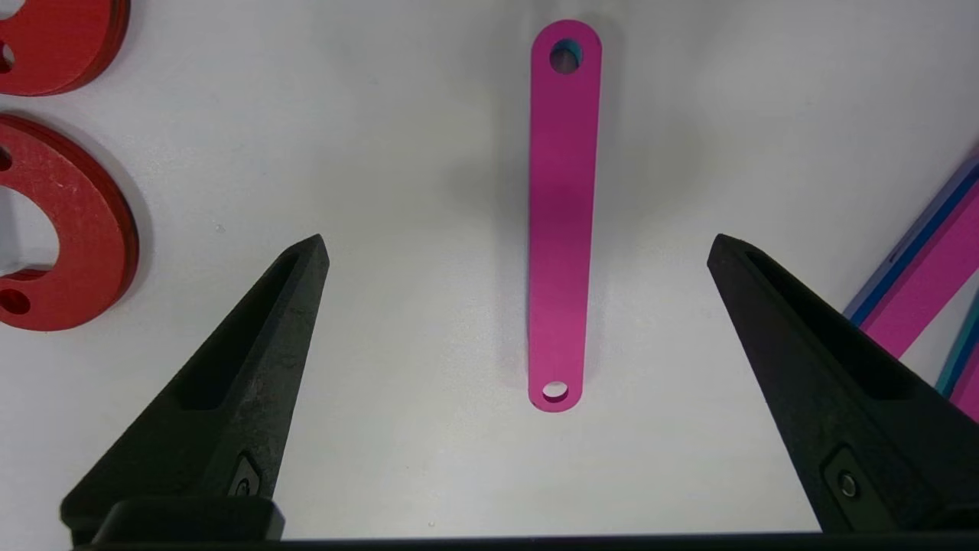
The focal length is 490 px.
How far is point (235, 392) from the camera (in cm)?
7.6
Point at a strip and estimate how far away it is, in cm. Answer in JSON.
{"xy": [562, 214], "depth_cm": 15.7}
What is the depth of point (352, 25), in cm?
14.4
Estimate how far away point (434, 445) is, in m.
0.202
